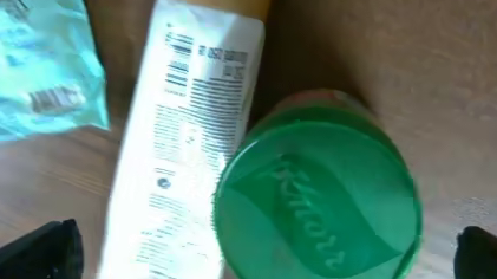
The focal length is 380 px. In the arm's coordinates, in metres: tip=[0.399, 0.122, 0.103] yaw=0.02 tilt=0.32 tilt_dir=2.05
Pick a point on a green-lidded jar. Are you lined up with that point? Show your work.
Green-lidded jar: pixel (318, 208)
Spot straight below the gripper: (270, 205)
Error right in the picture ≈ 0.015 m
Error up in the picture ≈ 0.000 m
Picture right, in the arm's axes = (cos(yaw), sin(yaw)) = (cos(0.02), sin(0.02)) = (1.000, 0.020)
Picture up, in the arm's axes = (-sin(yaw), cos(yaw)) = (-0.020, 1.000)
Move = error right × picture right + error up × picture up = 0.015 × (1.000, 0.020) + 0.000 × (-0.020, 1.000) = (0.015, 0.000) m
Goal = tip + move = (0.399, 0.122) + (0.015, 0.000) = (0.414, 0.122) m
Length of the move = √(0.015² + 0.000²) = 0.015 m
Lined up (within 0.02 m)? 0.015 < 0.02, so yes
